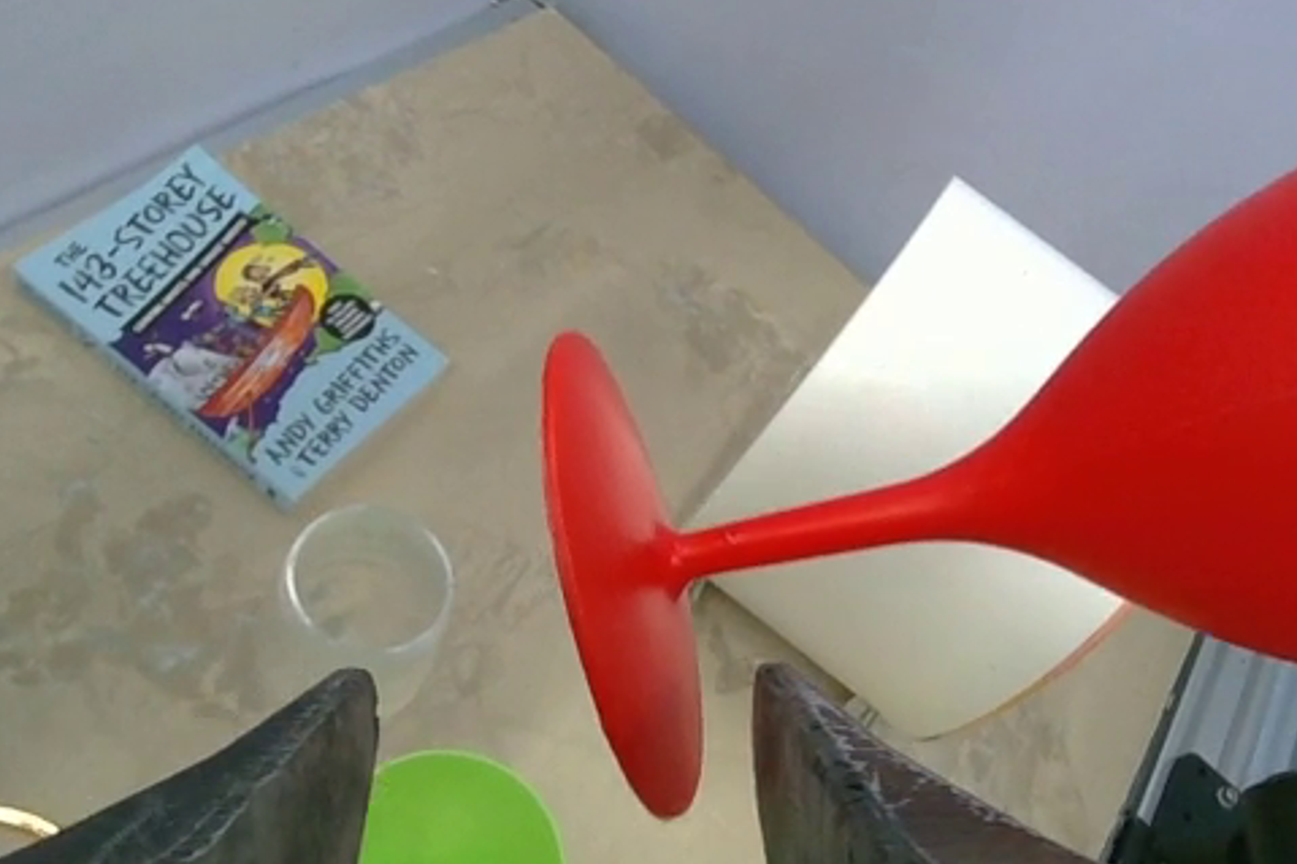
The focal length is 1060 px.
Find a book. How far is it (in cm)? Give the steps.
Pixel: (188, 283)
Opposite edges: (104, 211), (369, 435)
Apparent span = √((369 − 104)² + (435 − 211)²) = 347 px
Actual span ≈ 19.5 cm
Distance from the camera = focal length × actual span / apparent span = 1060 × 19.5 / 347 = 59.6 cm
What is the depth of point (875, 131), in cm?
78.8
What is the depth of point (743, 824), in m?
0.57
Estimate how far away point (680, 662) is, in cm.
16.3
